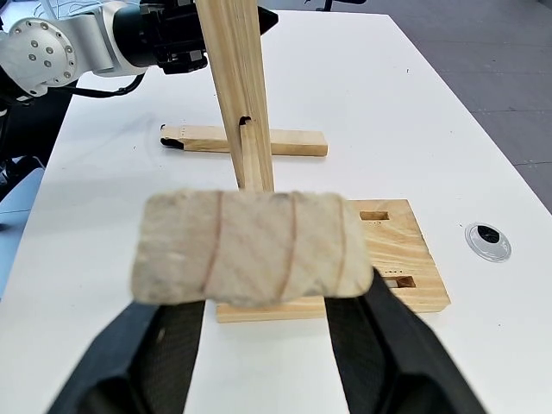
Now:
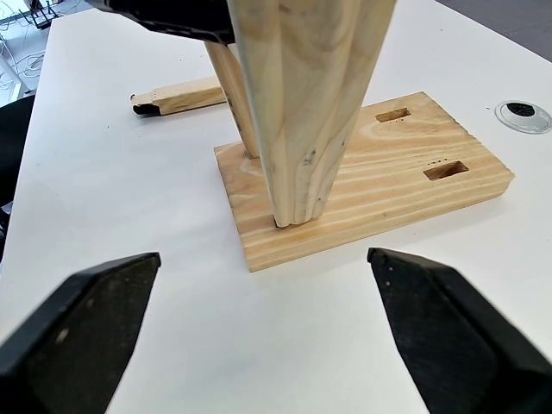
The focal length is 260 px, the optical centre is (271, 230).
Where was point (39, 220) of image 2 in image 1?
[55, 225]
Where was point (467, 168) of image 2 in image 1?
[414, 285]
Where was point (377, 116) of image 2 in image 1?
[361, 213]
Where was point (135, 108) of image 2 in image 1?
[163, 140]
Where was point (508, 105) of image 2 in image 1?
[479, 227]
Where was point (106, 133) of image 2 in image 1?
[132, 153]
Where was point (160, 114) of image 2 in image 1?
[183, 149]
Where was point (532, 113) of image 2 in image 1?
[496, 240]
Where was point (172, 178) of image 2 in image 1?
hidden
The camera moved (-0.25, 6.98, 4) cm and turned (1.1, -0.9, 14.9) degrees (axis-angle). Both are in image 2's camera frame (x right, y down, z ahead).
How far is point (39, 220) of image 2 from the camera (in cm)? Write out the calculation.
Match in image 1: (55, 225)
Lens distortion: small
Without the rotation = (55, 225) rotated by (-1.1, 0.9, -14.9) degrees = (68, 285)
Shift in y = 285 - 220 = 65 px
Pixels from centre = 285 - 230 = 55 px
Depth = (focal length × move down - pixels from centre × move ahead) / shift = (260 × 6.98 - 55 × 4) / 65 = (1814.8 - 220) / 65 = 1594.8 / 65 = 24.5 cm
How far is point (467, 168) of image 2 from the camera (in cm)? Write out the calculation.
Match in image 1: (414, 285)
Lens distortion: small
Without the rotation = (414, 285) rotated by (-1.1, 0.9, -14.9) degrees = (430, 251)
Shift in y = 251 - 168 = 83 px
Pixels from centre = 251 - 230 = 21 px
Depth = (focal length × move down - pixels from centre × move ahead) / shift = (260 × 6.98 - 21 × 4) / 83 = (1814.8 - 84) / 83 = 1730.8 / 83 = 20.9 cm
